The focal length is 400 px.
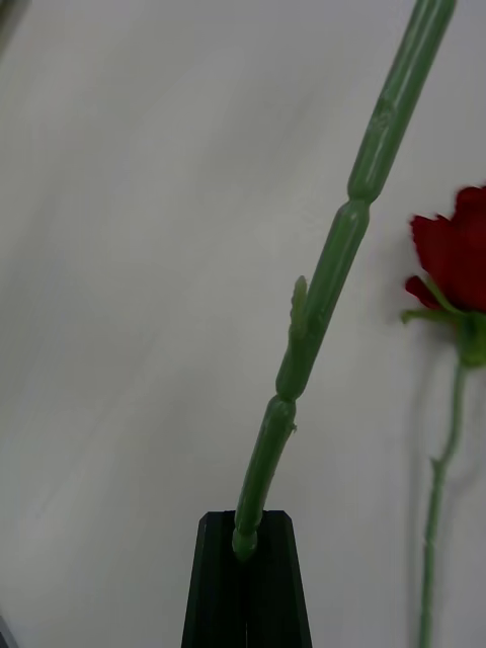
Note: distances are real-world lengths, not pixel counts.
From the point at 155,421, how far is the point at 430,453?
0.186 meters

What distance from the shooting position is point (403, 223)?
0.253 meters

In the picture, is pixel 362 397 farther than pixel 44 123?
No

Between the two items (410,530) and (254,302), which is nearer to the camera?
(410,530)

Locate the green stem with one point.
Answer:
(323, 295)

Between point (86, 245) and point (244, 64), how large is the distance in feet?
0.677

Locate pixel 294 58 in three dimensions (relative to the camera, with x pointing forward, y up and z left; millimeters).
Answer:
(310, 210, -44)

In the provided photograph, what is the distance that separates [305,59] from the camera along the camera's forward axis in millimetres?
305

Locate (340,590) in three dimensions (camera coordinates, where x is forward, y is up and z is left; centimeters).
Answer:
(22.8, -15.4, -6.0)

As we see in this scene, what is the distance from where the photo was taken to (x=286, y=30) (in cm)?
31.8

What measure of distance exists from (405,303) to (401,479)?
104mm

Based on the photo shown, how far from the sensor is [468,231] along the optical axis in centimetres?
20.1

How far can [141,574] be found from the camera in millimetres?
279

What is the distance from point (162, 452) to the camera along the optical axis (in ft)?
0.954

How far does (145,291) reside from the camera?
12.77 inches

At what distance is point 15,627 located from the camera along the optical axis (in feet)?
1.029

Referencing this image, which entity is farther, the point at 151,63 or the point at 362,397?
the point at 151,63

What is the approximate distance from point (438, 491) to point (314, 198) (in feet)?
0.656
